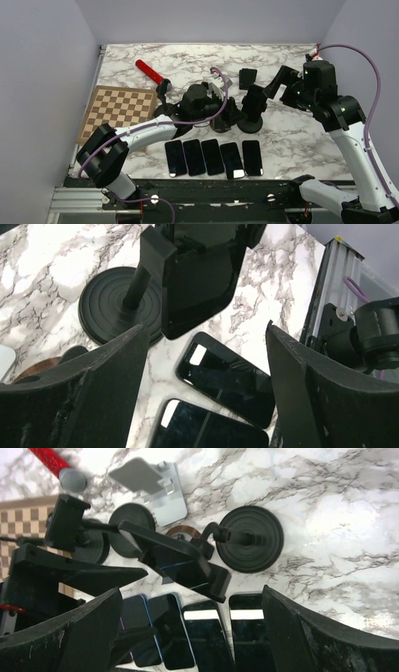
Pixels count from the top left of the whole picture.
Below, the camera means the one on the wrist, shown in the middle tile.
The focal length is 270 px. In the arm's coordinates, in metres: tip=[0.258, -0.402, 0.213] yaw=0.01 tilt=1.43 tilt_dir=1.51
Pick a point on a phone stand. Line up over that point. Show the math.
Phone stand: pixel (119, 312)
Where the gripper would land: (139, 393)
Offset right in the picture ~ -0.039 m
Offset up in the picture ~ 0.086 m
Picture right, in the arm's axes = (cos(yaw), sin(yaw)) = (cos(0.01), sin(0.01)) = (1.000, 0.010)
Picture up, in the arm's axes = (-sin(yaw), cos(yaw)) = (-0.010, 1.000)
Move = offset right * picture right + offset up * picture up = -0.039 * (1.000, 0.010) + 0.086 * (-0.010, 1.000) = (-0.040, 0.086) m
Target = tip + move = (0.258, -0.402) + (-0.040, 0.086) = (0.218, -0.316) m
Length of the move = sqrt((-0.040)**2 + 0.086**2) = 0.095 m
Lined up before moving (within 0.02 m)? 0.095 >= 0.02, so no
